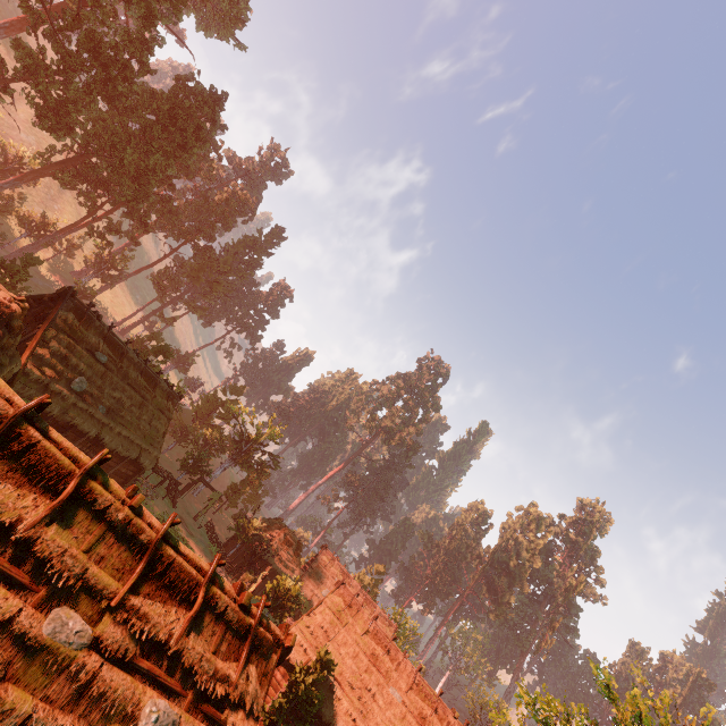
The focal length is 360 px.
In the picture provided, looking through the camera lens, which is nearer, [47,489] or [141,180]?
[47,489]

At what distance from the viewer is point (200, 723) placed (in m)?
7.98

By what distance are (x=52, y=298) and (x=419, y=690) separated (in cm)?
3299

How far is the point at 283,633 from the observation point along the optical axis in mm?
10617

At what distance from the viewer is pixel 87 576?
733 cm

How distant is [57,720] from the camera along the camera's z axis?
621cm

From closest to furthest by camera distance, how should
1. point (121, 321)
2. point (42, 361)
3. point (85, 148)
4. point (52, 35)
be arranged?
point (42, 361) < point (52, 35) < point (85, 148) < point (121, 321)

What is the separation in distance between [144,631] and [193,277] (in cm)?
6120

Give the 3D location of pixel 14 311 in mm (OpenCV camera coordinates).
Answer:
(-13656, -2021, 14211)

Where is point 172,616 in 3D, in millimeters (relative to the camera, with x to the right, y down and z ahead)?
(-4376, 5839, 8359)

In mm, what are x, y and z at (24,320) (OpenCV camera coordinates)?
(-19706, -2476, 21125)

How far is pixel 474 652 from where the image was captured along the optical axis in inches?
2766

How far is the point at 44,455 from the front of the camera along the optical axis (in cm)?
752

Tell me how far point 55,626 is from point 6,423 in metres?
3.92

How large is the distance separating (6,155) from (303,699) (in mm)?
63032

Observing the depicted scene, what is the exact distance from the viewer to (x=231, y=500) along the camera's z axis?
49.8m

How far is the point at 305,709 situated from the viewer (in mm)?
19000

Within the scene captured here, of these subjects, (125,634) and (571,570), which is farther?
(571,570)

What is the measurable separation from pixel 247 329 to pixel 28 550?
218ft

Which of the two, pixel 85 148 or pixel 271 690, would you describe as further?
pixel 85 148

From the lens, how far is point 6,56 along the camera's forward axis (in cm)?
5875

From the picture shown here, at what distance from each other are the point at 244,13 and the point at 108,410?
1953 inches

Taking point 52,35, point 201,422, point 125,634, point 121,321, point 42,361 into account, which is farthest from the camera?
point 121,321
